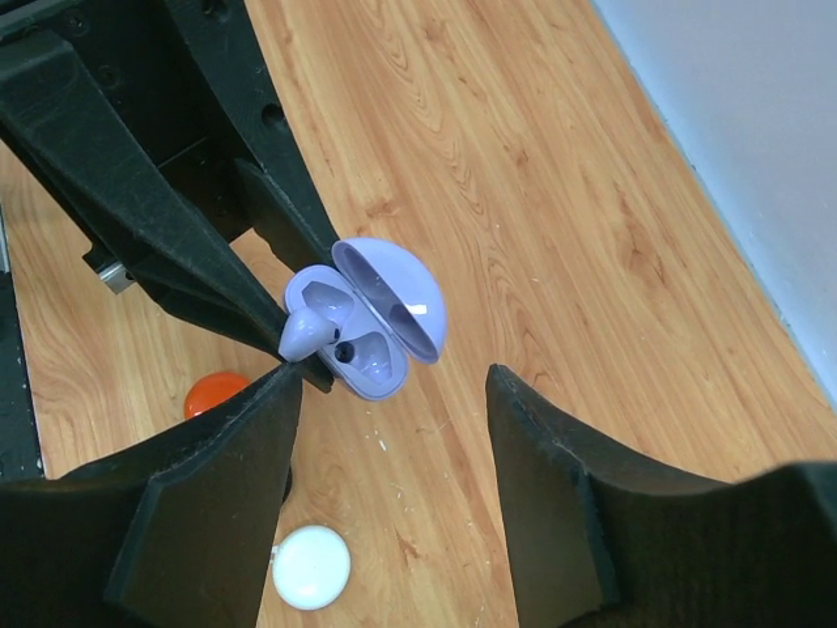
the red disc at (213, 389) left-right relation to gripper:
left
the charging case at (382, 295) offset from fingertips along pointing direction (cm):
2.3
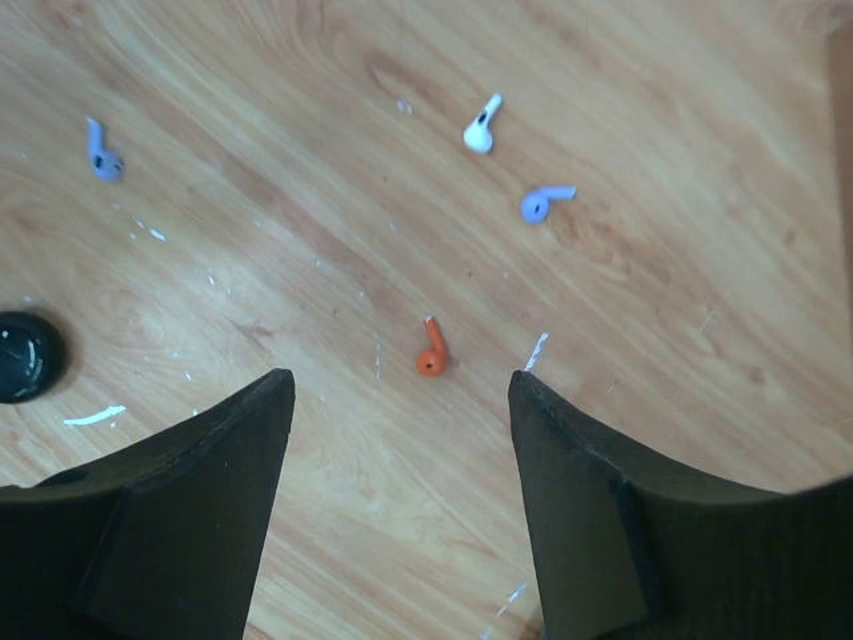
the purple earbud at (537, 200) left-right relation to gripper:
right
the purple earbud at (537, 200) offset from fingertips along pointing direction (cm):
14.9
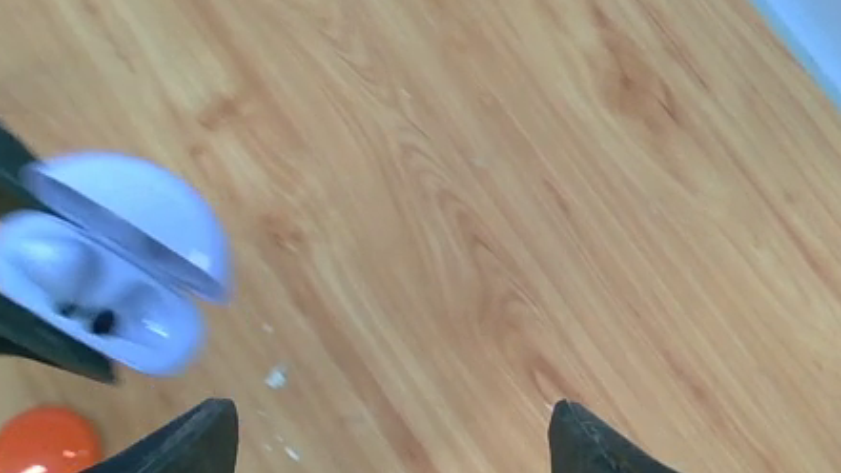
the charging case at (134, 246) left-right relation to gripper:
left
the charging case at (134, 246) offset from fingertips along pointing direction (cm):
3.4
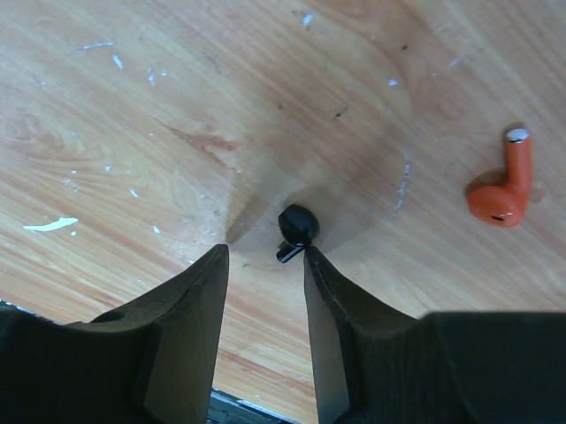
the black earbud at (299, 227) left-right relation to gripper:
right
